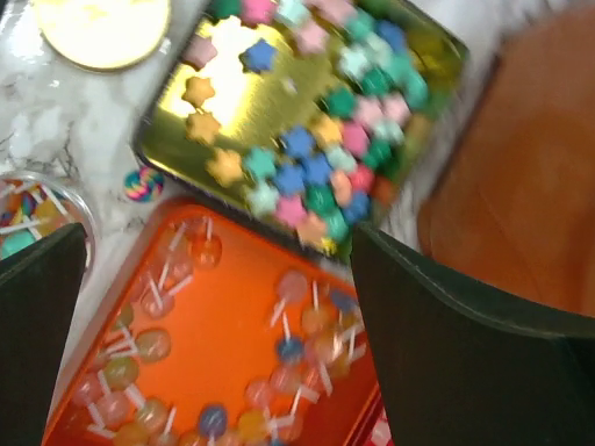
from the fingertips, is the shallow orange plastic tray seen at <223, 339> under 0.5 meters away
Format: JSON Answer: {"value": true}
